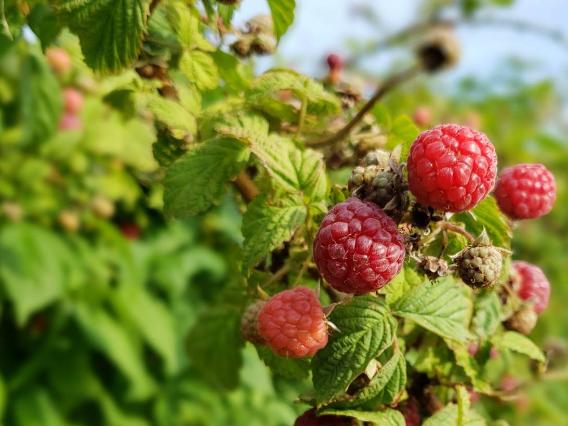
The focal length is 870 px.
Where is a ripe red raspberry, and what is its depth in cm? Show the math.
Position in the image: (358, 248)
Edge pixels: (348, 199), (367, 292)
Span in the image = sqrt((367 - 348)^2 + (292 - 199)^2) = 95 px
Physical span ≈ 2.0 cm
Depth = focal length * physical span / span in the image = 870 * 2.0 / 95 = 18.3 cm
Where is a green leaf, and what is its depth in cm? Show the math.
Position in the image: (351, 345)
Edge pixels: (316, 402), (380, 300)
Span in the image = sqrt((380 - 316)^2 + (402 - 300)^2) = 120 px
Physical span ≈ 2.7 cm
Depth = focal length * physical span / span in the image = 870 * 2.7 / 120 = 19.6 cm
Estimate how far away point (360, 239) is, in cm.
17.8
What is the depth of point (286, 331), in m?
0.19
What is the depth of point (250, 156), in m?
0.21
